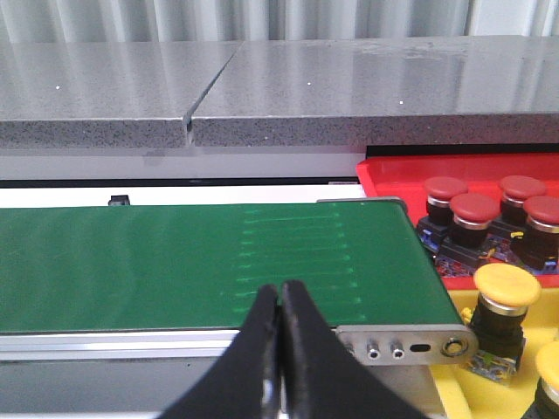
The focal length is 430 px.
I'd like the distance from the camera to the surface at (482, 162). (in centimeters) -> Approx. 53.9 centimeters
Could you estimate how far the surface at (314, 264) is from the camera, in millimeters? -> Approx. 303 millimeters
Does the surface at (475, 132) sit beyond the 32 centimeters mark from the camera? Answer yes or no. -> Yes
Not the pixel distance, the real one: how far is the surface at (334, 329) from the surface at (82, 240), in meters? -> Approx. 0.210 meters
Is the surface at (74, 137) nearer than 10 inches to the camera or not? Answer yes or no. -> No
